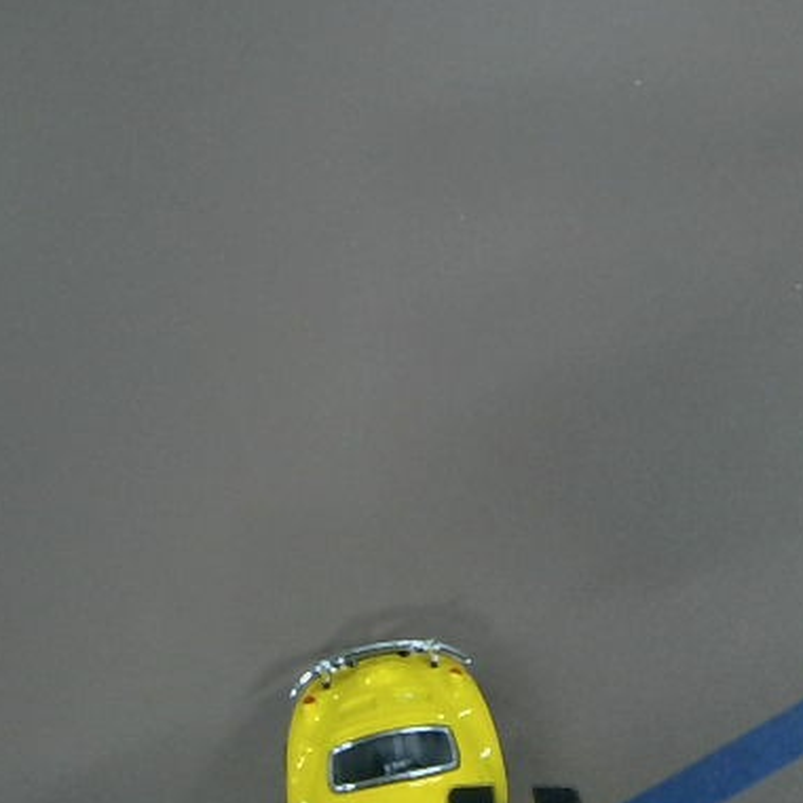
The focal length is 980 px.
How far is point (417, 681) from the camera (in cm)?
21.8
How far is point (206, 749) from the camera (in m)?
0.227
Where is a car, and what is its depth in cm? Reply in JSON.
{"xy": [391, 742], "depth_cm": 20.6}
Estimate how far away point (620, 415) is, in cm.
25.8
